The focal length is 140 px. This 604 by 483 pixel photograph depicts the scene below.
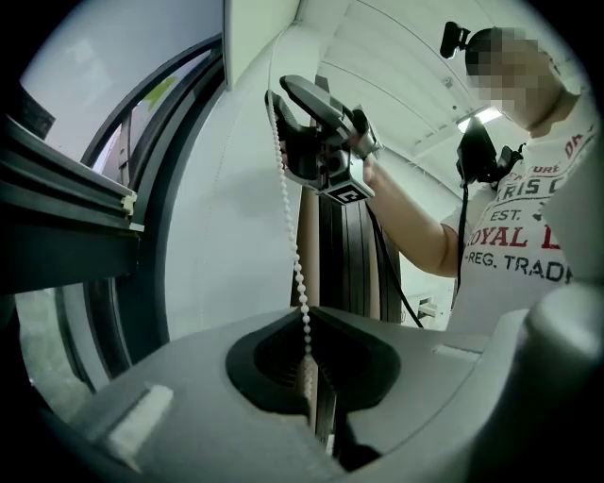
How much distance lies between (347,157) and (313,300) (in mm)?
298

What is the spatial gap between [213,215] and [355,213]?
44.2 cm

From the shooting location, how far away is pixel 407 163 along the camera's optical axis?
185.9 cm

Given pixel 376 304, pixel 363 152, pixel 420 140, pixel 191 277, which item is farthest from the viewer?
pixel 420 140

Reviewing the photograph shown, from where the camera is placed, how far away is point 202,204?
0.230m

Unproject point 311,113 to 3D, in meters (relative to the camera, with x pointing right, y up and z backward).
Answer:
(0.010, 0.147, -0.134)

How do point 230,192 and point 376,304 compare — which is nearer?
point 230,192

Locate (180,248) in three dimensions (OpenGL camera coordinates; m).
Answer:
(-0.224, -0.017, -0.214)

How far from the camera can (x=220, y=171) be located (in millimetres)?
241

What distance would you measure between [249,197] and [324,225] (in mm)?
183

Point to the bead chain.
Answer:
[299, 279]

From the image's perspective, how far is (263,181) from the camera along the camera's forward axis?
0.262 meters

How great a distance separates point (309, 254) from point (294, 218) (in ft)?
0.343

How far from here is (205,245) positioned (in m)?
0.227

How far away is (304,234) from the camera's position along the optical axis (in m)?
0.339

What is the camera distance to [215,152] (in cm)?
24.0

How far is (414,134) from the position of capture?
1430 mm

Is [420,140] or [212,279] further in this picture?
[420,140]
